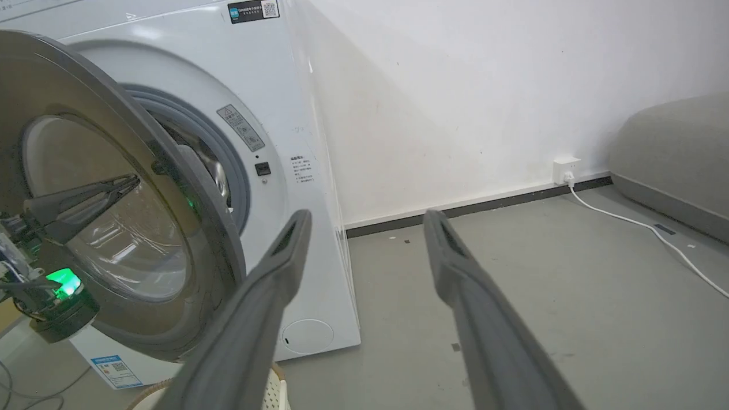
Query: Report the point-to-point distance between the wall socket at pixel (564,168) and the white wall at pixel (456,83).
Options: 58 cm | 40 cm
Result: 58 cm
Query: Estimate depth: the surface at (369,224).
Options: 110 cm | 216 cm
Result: 110 cm
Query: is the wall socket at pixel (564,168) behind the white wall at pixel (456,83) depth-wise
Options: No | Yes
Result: Yes
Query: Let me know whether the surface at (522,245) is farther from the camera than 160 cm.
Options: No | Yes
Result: No
